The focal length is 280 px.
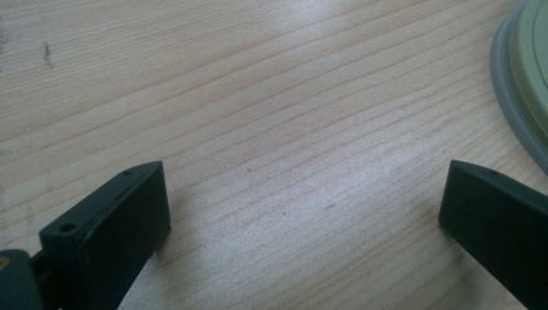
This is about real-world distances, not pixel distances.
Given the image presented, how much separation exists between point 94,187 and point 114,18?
0.307 feet

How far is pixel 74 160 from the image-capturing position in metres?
0.109

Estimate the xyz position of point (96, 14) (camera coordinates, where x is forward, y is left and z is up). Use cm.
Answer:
(14.5, 9.3, 7.3)

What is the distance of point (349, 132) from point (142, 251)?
0.085 m

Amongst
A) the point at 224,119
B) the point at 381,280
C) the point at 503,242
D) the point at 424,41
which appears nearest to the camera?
the point at 503,242

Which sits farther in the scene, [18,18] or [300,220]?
[18,18]

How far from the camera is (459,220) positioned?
0.080m

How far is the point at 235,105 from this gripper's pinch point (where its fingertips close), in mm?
39

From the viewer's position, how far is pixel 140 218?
2.76 inches

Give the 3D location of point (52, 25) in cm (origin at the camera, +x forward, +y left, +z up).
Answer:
(14.2, 11.3, 6.6)

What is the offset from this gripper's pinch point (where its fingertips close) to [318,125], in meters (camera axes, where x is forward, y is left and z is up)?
(0.002, -0.009, 0.020)

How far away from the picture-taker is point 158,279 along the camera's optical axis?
0.296 ft

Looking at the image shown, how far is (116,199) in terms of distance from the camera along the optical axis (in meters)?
0.063

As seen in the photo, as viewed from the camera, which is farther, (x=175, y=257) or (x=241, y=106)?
(x=241, y=106)

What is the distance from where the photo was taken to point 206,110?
11.9 cm

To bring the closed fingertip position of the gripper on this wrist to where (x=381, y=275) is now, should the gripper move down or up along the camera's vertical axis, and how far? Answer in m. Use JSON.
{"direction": "down", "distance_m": 0.032}

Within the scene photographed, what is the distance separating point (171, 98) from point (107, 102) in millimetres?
27

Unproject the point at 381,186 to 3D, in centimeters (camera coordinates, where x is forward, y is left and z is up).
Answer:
(10.5, -4.0, -1.2)

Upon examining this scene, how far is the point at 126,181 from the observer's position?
71mm

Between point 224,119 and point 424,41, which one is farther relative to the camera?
point 424,41

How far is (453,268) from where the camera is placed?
0.092 metres

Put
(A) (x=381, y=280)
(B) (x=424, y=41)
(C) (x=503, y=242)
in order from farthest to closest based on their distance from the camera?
(B) (x=424, y=41) > (A) (x=381, y=280) > (C) (x=503, y=242)

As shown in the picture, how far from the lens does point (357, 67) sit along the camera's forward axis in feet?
0.426

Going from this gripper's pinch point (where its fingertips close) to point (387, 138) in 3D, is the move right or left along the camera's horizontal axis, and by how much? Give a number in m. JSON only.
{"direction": "right", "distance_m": 0.036}

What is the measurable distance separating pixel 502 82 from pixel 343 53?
0.229 ft

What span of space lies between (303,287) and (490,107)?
109 mm
